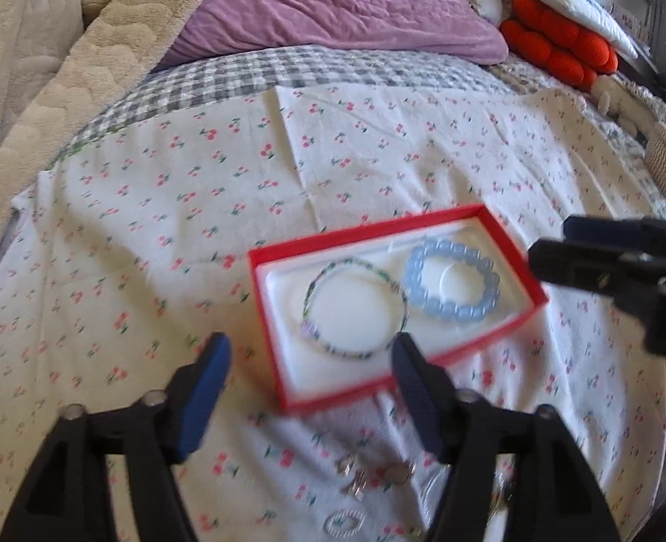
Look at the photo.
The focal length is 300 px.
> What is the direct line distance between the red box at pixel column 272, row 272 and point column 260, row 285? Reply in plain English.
They're about 0.5 inches apart.
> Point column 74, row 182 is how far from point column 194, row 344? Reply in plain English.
My estimate is 10.3 inches.
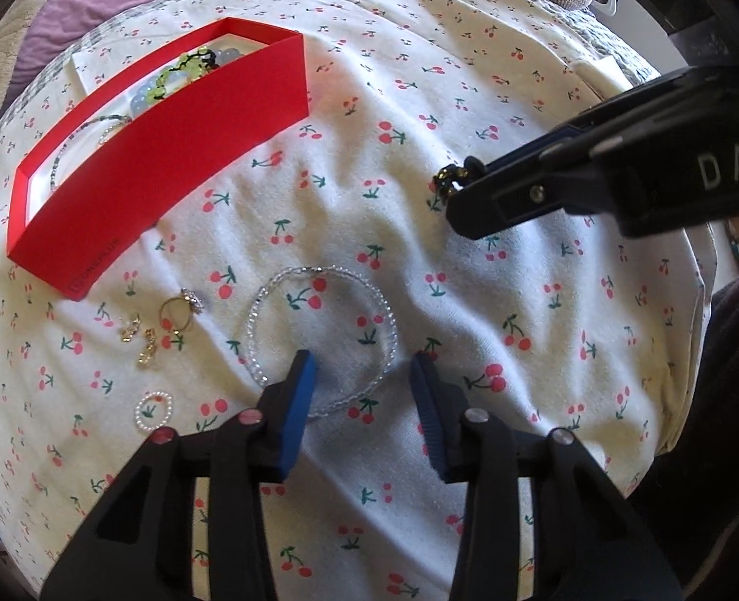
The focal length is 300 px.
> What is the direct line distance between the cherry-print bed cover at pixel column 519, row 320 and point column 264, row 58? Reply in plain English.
They're about 6.7 inches apart.
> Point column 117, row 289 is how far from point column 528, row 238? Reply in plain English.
My estimate is 8.2 inches.
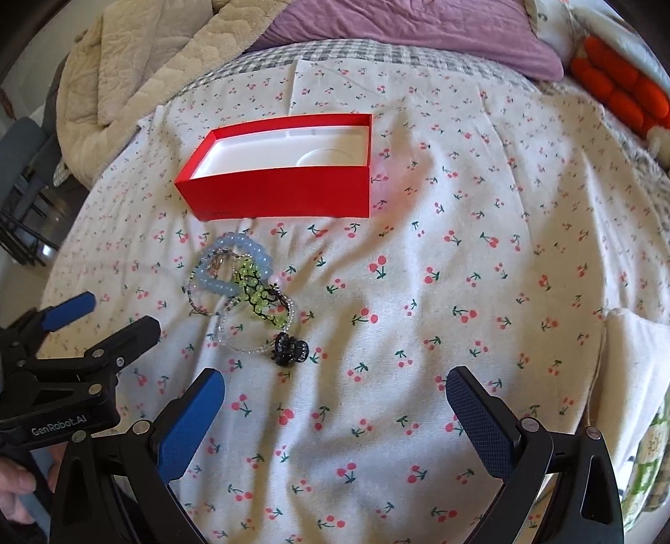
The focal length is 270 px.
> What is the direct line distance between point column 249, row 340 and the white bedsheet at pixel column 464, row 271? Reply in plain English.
They're about 7.0 inches apart.
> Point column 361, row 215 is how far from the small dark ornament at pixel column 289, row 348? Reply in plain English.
My estimate is 5.0 inches.
